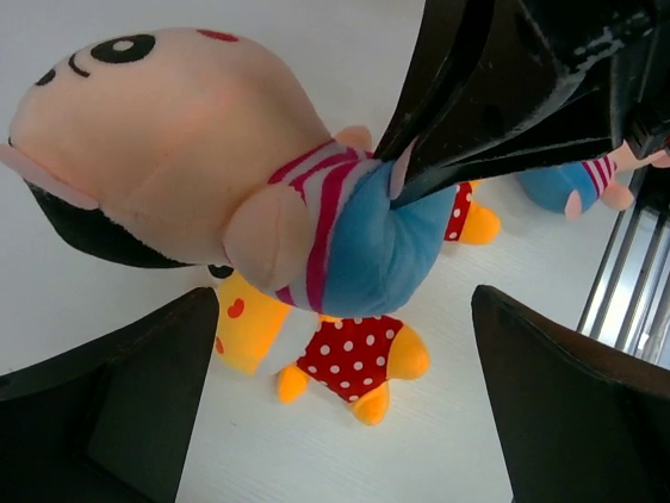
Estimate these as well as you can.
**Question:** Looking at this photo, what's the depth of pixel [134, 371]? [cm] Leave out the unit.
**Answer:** 9.3

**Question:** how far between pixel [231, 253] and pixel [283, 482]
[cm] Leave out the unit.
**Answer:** 35.1

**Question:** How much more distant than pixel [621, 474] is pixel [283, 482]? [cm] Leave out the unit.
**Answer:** 36.1

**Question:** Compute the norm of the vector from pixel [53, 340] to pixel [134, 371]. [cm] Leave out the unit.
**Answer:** 39.5

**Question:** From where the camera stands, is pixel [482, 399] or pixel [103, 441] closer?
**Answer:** pixel [103, 441]

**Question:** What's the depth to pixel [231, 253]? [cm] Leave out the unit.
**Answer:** 14.9

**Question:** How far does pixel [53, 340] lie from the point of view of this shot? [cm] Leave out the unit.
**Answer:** 42.0

